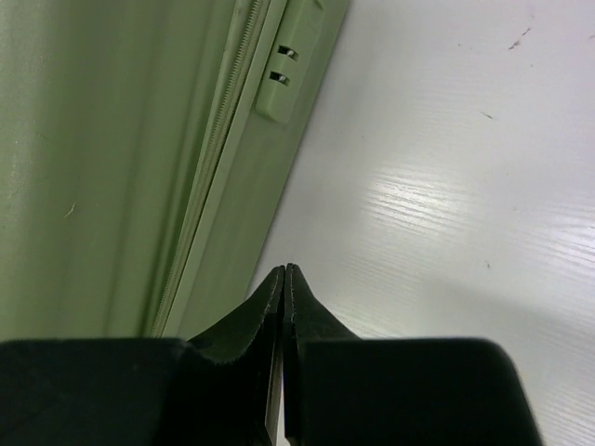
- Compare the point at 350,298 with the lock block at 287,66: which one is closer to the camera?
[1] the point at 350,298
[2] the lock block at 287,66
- [2] the lock block at 287,66
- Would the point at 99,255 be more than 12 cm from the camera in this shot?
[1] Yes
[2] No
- [1] Yes
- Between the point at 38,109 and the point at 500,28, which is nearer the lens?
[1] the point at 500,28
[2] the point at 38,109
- [2] the point at 38,109
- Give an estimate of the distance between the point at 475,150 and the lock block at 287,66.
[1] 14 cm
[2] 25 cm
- [1] 14 cm
